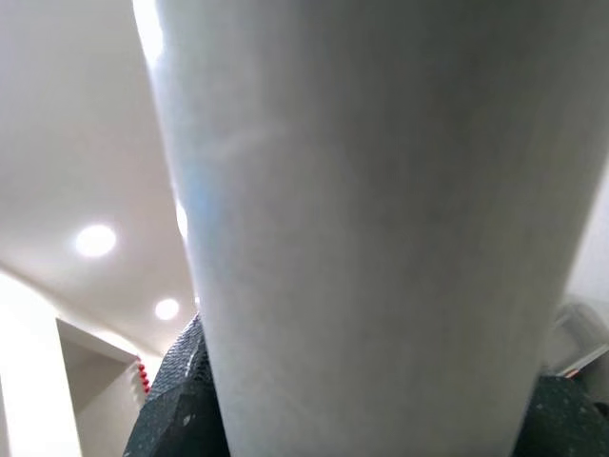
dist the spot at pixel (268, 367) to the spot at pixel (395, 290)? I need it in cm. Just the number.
2.4

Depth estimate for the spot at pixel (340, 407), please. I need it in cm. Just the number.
6.0

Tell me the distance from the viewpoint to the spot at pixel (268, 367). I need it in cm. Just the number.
6.1

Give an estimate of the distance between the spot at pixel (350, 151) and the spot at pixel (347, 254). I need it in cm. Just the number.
1.4

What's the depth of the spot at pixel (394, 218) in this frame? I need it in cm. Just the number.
5.0

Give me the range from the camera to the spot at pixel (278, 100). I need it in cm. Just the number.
4.9

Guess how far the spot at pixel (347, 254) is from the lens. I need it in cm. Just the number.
5.2

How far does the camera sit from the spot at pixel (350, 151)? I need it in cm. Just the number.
4.8

